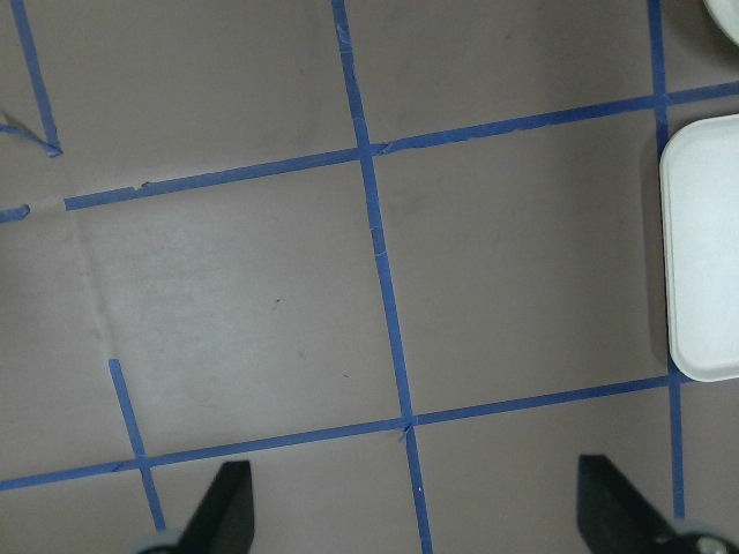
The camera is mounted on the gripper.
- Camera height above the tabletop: 44.4cm
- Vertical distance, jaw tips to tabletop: 30.0cm
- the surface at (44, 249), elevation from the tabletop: 0.0cm
